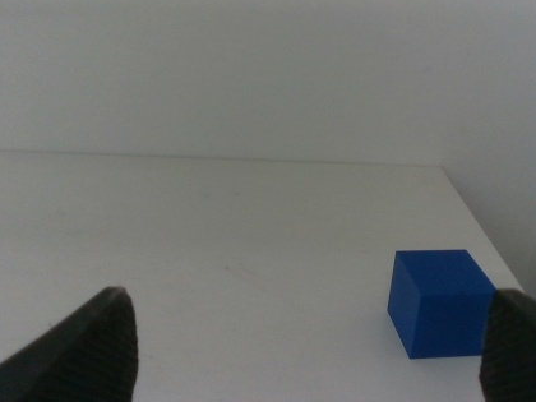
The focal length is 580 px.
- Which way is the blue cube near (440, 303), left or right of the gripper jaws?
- Should be right.
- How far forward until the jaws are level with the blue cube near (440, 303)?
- 205 millimeters or so.
